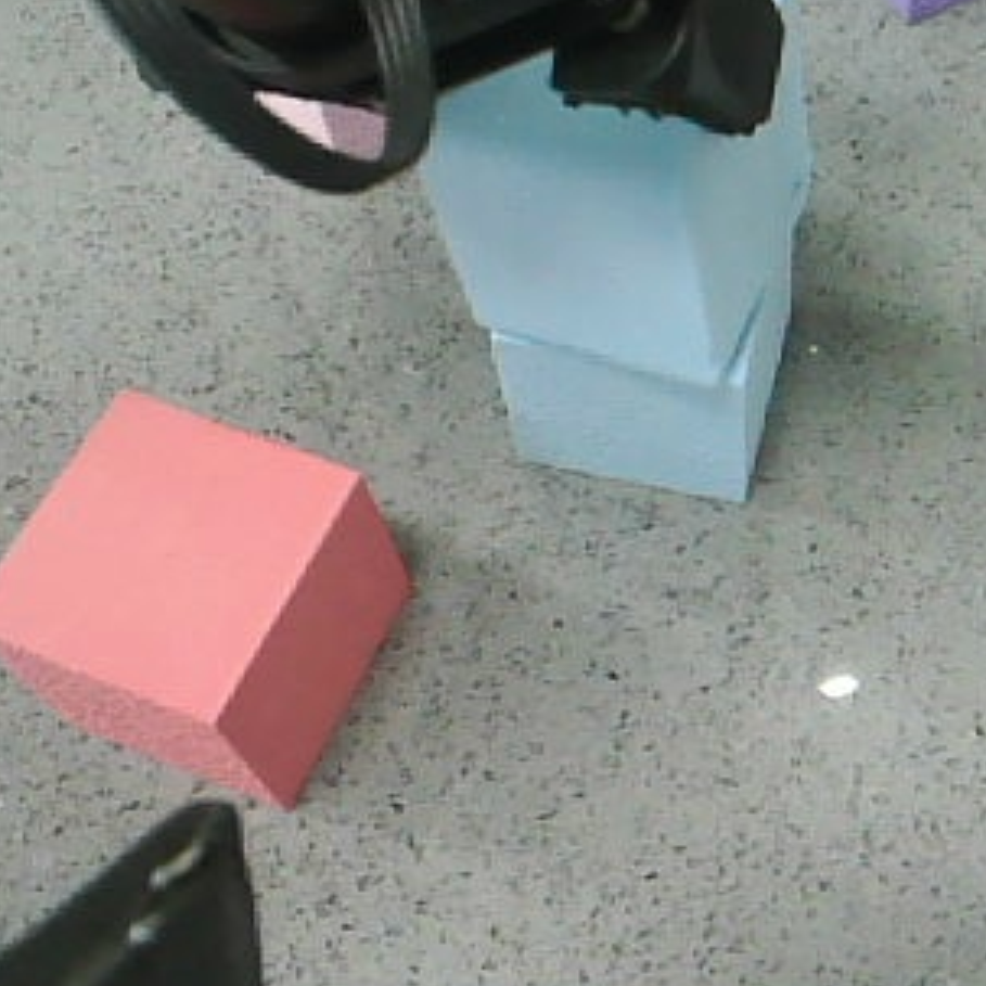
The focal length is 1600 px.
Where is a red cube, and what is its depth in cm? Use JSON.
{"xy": [203, 590], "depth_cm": 33.2}
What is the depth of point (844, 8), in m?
0.49
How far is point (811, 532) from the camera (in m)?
0.40
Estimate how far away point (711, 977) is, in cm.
35.0
